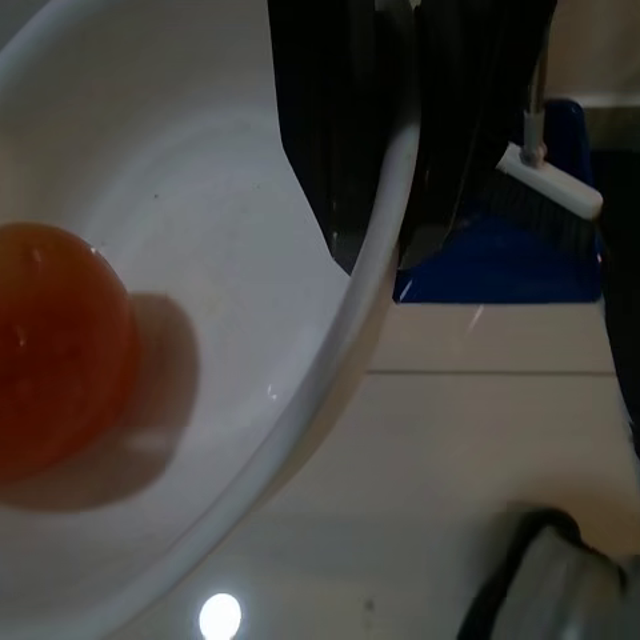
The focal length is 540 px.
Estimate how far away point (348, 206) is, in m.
0.076
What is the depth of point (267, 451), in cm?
7.2
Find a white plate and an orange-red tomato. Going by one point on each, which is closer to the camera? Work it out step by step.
White plate: pixel (118, 126), depth ≈ 16.4 cm
Orange-red tomato: pixel (23, 334), depth ≈ 11.6 cm
Compare the depths: 11.6 < 16.4
Closer to the camera: orange-red tomato
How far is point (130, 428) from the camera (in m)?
0.135
